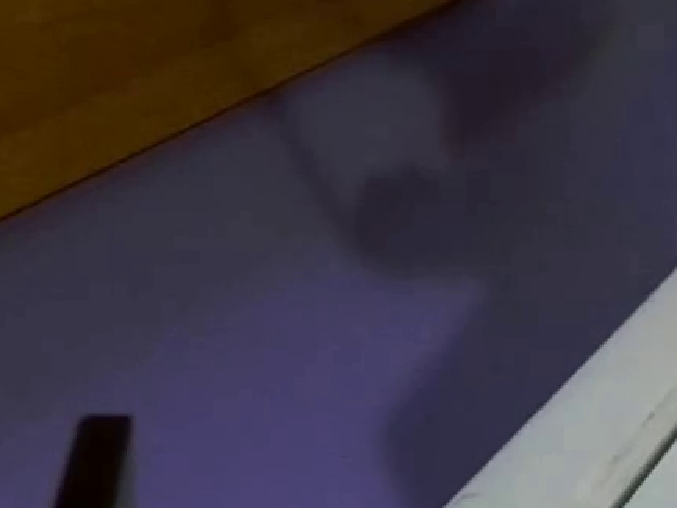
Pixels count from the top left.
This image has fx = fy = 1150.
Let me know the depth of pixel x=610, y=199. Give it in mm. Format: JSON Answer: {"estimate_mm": 722}
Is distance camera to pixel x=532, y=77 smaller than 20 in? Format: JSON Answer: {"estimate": false}
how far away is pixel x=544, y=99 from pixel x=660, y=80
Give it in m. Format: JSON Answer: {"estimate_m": 0.098}
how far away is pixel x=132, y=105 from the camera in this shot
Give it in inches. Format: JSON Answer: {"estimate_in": 27.4}
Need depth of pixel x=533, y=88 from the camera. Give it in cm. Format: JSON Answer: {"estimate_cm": 85.2}
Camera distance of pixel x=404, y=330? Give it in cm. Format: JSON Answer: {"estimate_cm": 59.4}
